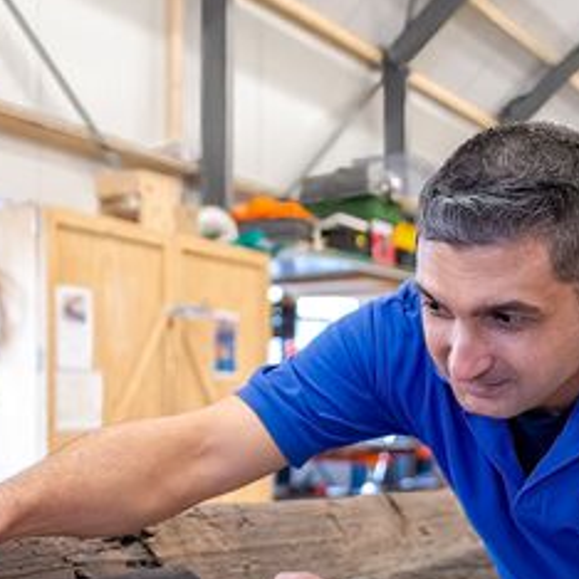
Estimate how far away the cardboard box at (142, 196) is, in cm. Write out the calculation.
Opposite edges: (95, 189), (189, 211)
True size: about 43.2 cm
Size in the image = sqrt((189 - 95)^2 + (211 - 189)^2) = 97 px
Focal length: about 1270 px
Depth = focal length * true size / size in the image = 1270 * 43.2 / 97 = 565.6 cm
